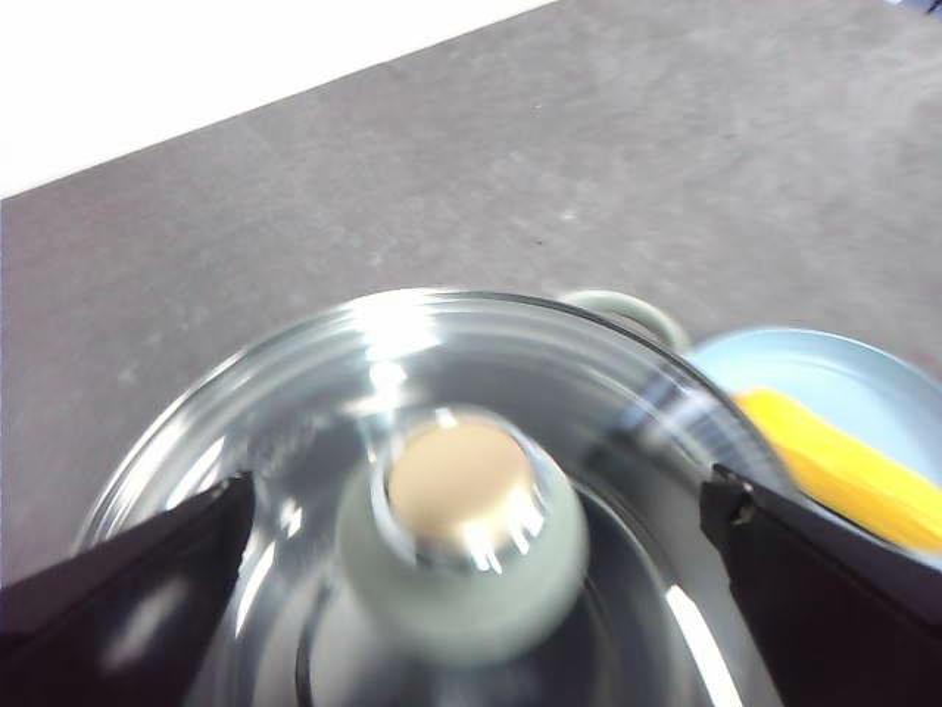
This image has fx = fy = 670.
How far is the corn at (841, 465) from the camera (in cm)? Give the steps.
Real size ≈ 4.1 cm
Edges: (820, 502), (858, 439)
Apparent size = sqrt((858 - 820)^2 + (502 - 439)^2) = 74 px
Depth = focal length * real size / apparent size = 670 * 4.1 / 74 = 37.1 cm
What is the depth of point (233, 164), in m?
0.57
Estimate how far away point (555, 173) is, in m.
0.57
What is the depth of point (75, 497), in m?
0.38
